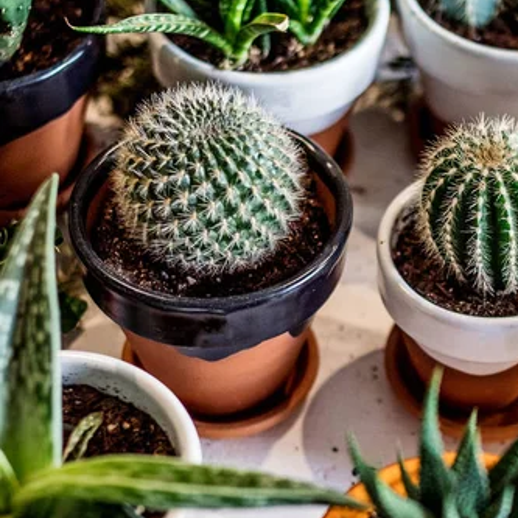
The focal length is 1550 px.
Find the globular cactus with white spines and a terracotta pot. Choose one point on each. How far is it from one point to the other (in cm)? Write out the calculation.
Globular cactus with white spines: at (207, 179), depth ≈ 57.6 cm
Terracotta pot: at (218, 329), depth ≈ 58.2 cm
Gap in the image plane ≈ 5.6 cm
Depth gap = 58.2 - 57.6 = 0.6 cm
Total distance = √(gap in the image plane² + depth gap²) = √(5.6² + 0.6²) = 5.6 cm
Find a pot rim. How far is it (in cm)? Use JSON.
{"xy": [209, 302], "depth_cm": 57.4}
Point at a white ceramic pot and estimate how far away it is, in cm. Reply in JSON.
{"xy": [293, 86], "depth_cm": 66.0}
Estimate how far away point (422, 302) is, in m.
0.602
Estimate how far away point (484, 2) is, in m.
0.704
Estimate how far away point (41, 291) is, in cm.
48.9
